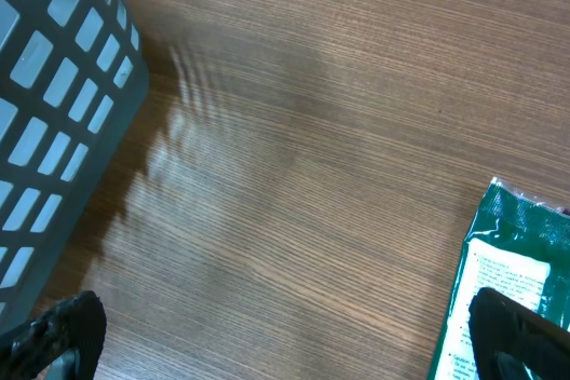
Which side of the image centre is crowded by the packet located at (547, 255), left or right?

right

Turning the photo upside down by spinning it 180 degrees, on which side would the packet located at (547, 255) appear, left or right?

left

